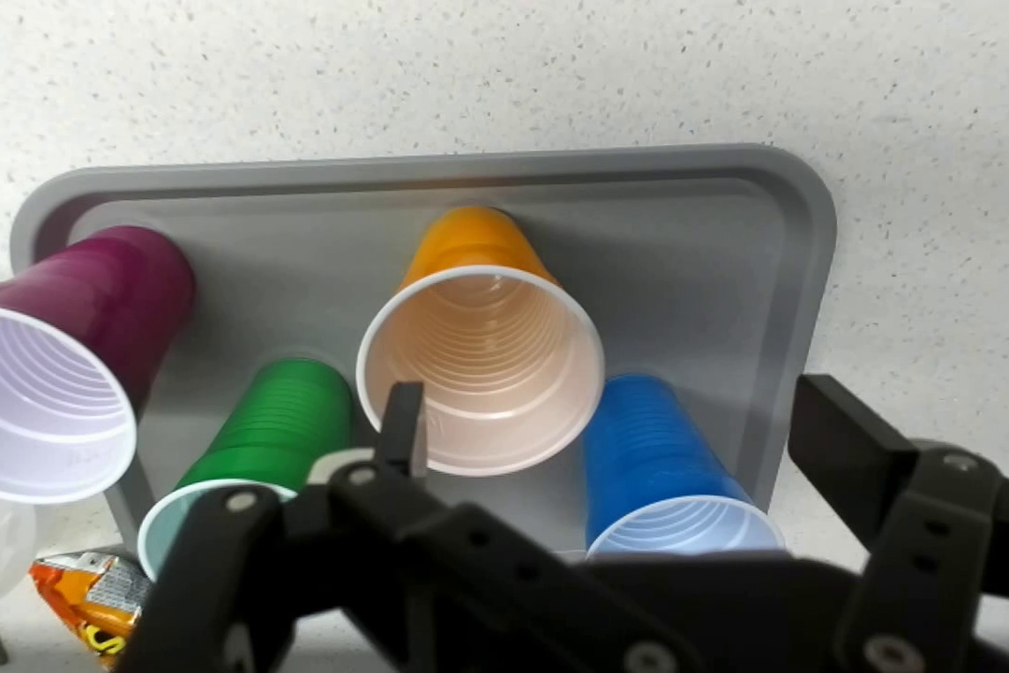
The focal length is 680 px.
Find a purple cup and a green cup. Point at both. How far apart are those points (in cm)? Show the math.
Purple cup: at (15, 367), depth ≈ 30.3 cm
Green cup: at (285, 426), depth ≈ 32.3 cm
Difference in the image plane ≈ 11.8 cm
Depth difference = 32.3 - 30.3 = 2.0 cm
Distance = √(difference in the image plane² + depth difference²) = √(11.8² + 2.0²) = 12.0 cm
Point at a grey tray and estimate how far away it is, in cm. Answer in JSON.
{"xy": [680, 235], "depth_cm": 35.8}
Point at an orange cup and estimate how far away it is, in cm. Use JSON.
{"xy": [480, 330], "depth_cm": 35.4}
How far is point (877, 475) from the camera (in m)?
0.12
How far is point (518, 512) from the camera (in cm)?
45.6
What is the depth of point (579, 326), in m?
0.25
